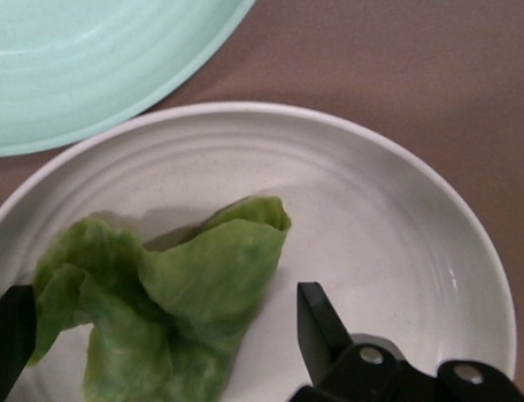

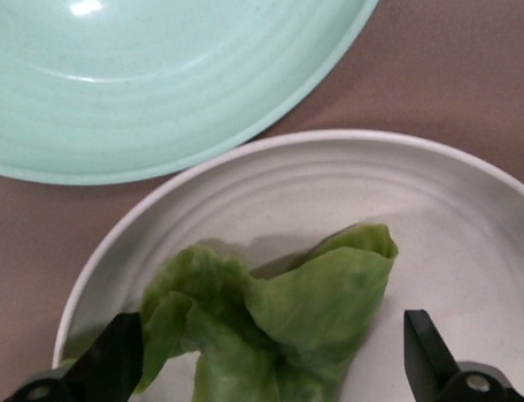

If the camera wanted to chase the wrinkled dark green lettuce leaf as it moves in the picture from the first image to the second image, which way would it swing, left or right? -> right
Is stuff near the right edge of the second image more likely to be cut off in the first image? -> no
